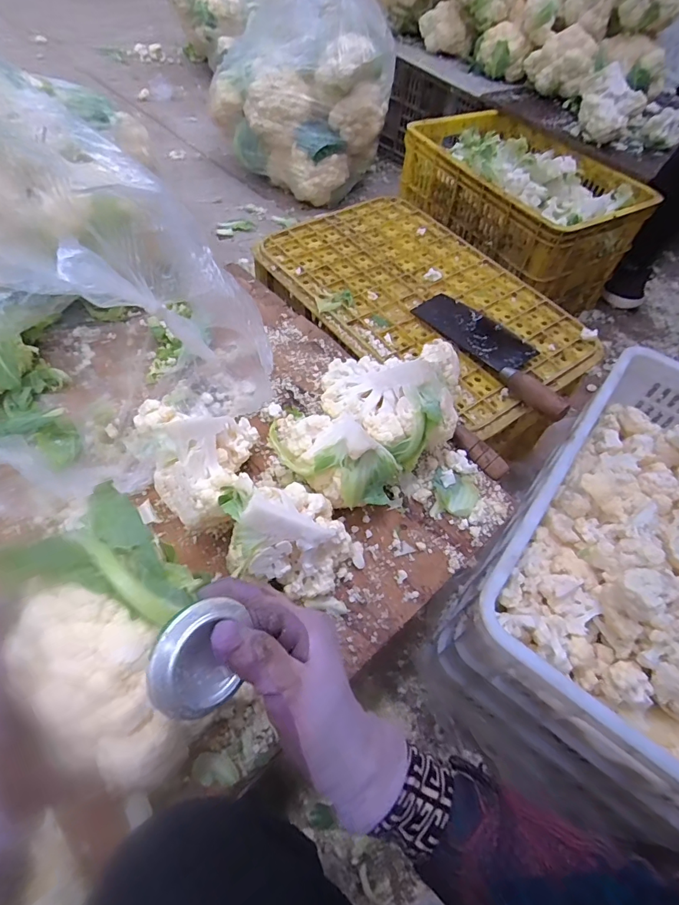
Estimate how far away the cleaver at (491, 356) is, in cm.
63.8
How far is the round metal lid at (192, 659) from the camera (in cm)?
25.6
